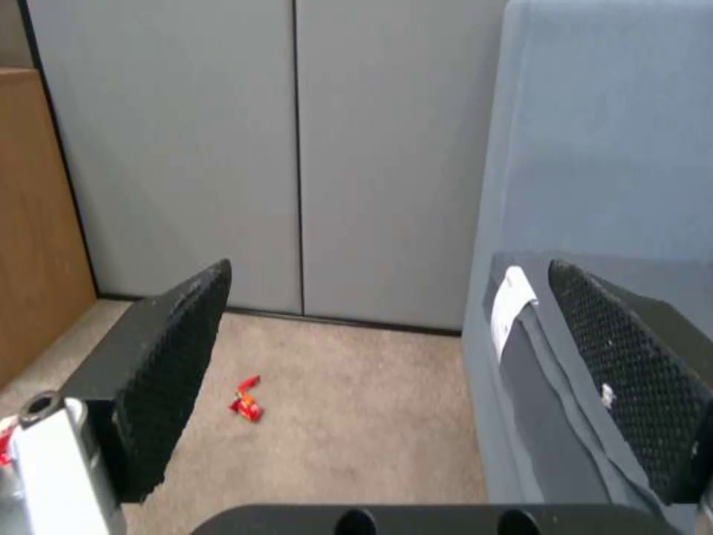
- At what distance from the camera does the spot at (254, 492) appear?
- 0.624 metres
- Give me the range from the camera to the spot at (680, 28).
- 0.502 metres
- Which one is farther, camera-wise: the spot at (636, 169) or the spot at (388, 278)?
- The spot at (388, 278)
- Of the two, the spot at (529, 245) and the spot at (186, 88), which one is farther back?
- The spot at (186, 88)
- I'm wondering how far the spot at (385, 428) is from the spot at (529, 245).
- 0.384 metres
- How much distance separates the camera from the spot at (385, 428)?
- 0.741 metres
